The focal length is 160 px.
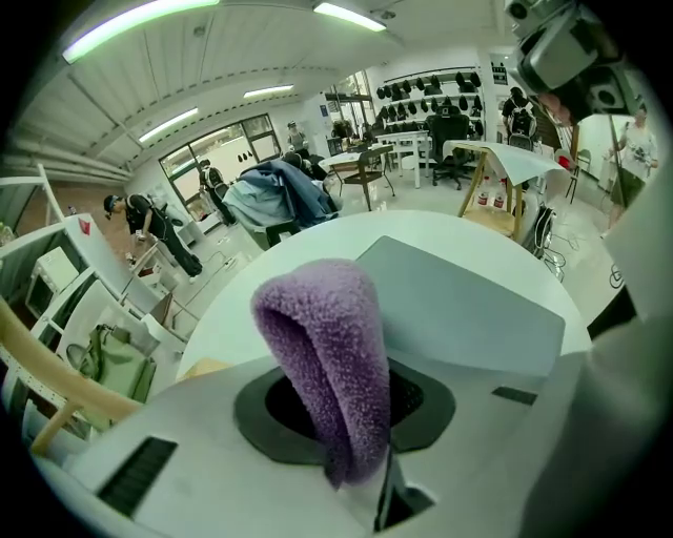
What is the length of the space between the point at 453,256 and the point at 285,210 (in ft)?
2.566

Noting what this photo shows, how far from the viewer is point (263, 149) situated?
4019 millimetres

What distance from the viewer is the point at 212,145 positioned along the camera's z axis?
3052 millimetres

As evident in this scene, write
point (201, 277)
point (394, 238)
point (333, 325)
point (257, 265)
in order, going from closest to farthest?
point (333, 325), point (394, 238), point (257, 265), point (201, 277)

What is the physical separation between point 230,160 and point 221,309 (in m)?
5.553

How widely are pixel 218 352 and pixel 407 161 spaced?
372.7 cm

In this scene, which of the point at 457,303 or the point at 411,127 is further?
the point at 411,127

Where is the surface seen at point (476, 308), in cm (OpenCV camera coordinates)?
(11.2, 3.3, 10.3)

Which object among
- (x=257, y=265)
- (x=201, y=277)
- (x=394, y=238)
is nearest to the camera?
(x=394, y=238)

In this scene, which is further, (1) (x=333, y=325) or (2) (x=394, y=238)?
(2) (x=394, y=238)

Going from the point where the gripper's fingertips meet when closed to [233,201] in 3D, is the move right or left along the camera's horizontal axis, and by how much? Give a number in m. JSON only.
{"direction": "left", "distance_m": 0.463}

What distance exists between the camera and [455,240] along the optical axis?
0.185m

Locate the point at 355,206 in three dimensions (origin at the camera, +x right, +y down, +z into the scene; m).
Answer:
(0.222, -0.836, 2.060)

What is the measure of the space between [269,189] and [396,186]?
87.65 inches

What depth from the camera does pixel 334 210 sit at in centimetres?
94.0

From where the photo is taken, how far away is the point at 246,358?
0.462ft

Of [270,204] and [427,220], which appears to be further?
[270,204]

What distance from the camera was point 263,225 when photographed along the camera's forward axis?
680 millimetres

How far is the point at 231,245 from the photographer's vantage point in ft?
7.744

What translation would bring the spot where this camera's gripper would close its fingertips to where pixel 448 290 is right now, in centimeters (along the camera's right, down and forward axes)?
(8.8, -3.3, 1.4)

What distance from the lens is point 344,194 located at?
251.3 centimetres

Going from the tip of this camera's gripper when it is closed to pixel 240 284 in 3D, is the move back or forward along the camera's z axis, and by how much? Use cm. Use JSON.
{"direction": "forward", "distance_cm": 13.4}

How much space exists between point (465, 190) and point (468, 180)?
542 millimetres

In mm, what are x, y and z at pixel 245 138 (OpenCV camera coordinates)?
(-2794, -3874, 3520)

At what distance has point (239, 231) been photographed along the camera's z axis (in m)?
2.783

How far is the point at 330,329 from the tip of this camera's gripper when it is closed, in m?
0.075

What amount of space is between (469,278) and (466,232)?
0.106m
